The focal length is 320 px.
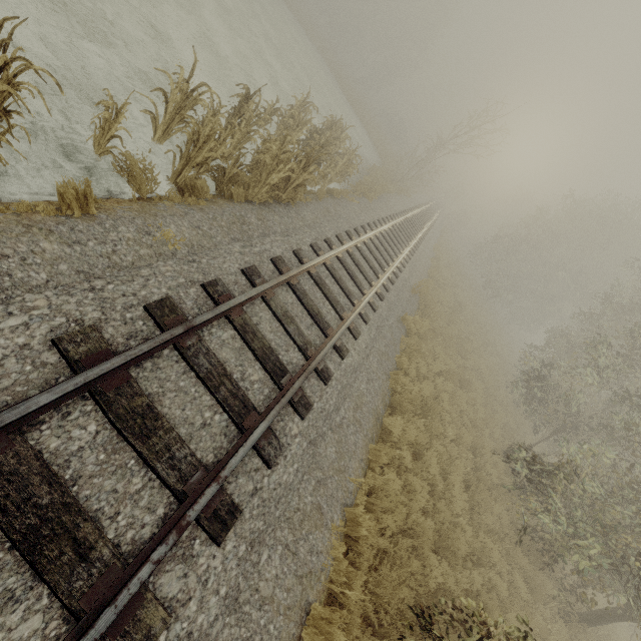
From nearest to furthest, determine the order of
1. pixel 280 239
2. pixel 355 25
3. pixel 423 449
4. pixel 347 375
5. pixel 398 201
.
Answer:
pixel 347 375 < pixel 280 239 < pixel 423 449 < pixel 398 201 < pixel 355 25

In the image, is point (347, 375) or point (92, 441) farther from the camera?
point (347, 375)

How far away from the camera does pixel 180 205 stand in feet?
18.6

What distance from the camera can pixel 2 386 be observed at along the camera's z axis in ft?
8.33

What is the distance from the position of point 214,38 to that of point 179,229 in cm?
1299

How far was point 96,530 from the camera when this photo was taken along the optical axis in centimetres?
249

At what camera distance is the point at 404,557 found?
18.7 ft

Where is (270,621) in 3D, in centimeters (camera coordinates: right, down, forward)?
(-51, 310, 330)

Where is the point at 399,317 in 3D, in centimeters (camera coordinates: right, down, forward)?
(269, -9, 1095)

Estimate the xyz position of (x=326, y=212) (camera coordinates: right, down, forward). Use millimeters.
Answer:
(182, -3567, 10617)

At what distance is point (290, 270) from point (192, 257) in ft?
6.35

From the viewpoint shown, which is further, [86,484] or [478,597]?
[478,597]

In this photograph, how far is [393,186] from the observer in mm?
24156

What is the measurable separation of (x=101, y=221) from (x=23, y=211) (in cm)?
75

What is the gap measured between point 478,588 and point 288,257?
831cm

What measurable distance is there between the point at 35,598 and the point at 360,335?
20.8ft

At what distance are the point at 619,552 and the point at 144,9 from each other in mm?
19328

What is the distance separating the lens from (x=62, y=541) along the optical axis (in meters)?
2.33

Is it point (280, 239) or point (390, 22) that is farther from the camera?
point (390, 22)

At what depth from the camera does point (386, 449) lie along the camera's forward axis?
628cm

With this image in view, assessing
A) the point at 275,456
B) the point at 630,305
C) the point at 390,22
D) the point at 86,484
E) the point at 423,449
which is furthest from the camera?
the point at 390,22
